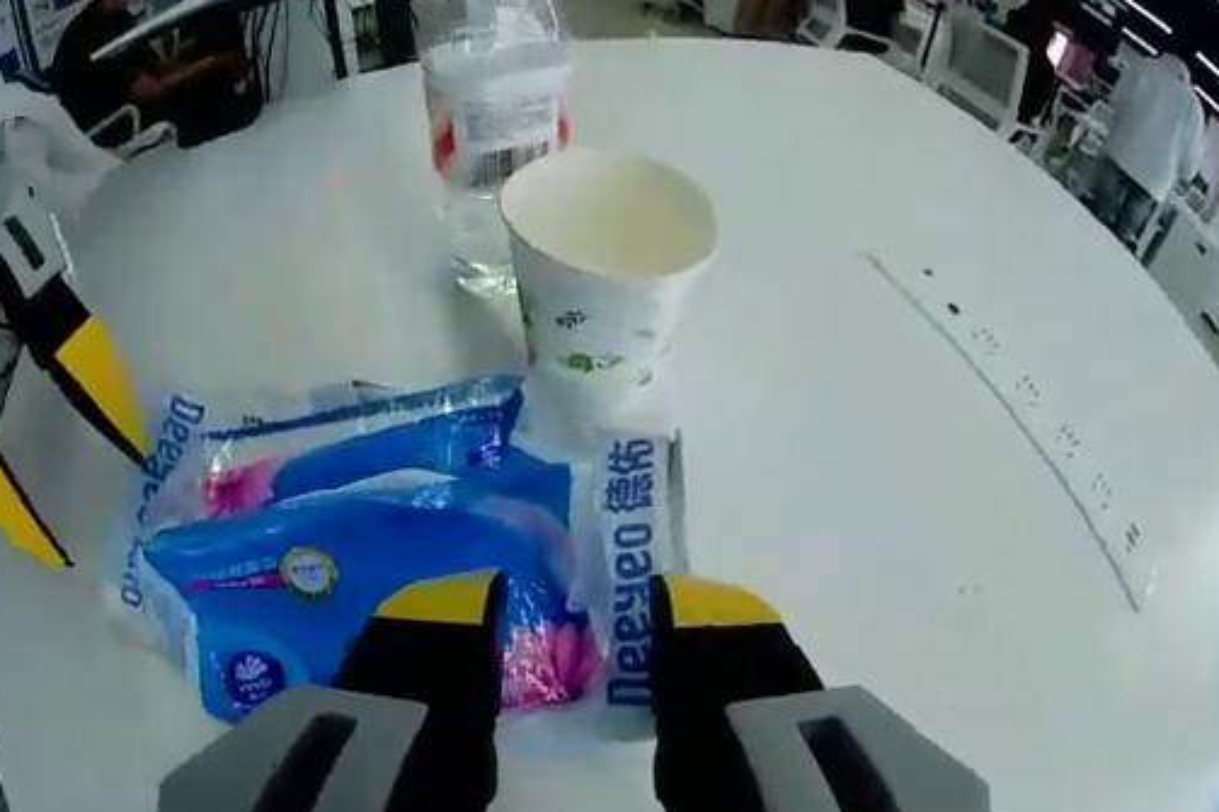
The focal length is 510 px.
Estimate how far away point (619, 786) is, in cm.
11.0
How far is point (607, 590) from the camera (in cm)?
13.1
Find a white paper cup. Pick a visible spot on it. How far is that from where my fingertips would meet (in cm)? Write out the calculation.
Where the fingertips would meet: at (611, 558), depth ≈ 12.8 cm
White paper cup: at (609, 226), depth ≈ 16.1 cm
Forward = object depth − fingertip depth = 16.1 − 12.8 = 3.3 cm
Right of the fingertips ≈ 0.2 cm
Down from the fingertips ≈ -9.5 cm
Total distance = √(forward² + right² + down²) = √(3.3² + 0.2² + (-9.5)²) = 10.1 cm
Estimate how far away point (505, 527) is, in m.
0.139
